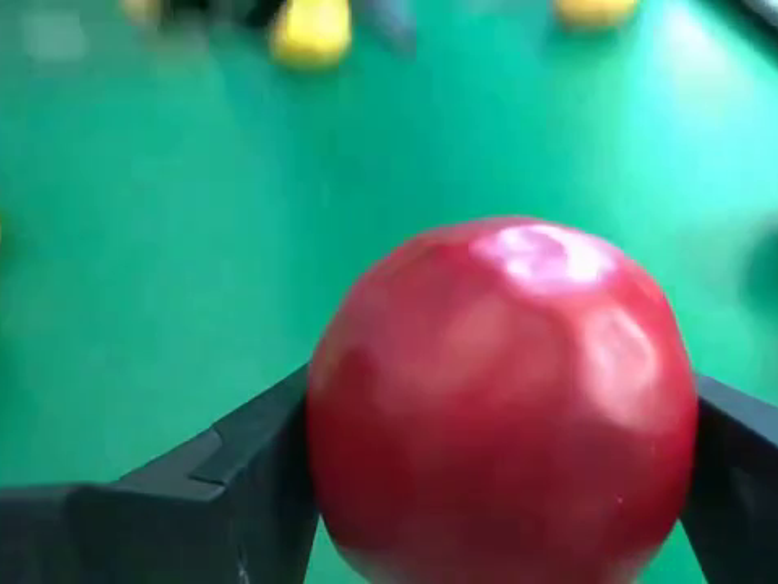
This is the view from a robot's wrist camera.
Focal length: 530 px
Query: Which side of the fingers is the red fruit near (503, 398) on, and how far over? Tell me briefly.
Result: Should be 0.4 cm to the left.
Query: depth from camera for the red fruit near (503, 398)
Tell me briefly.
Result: Roughly 7.1 cm from the viewpoint.
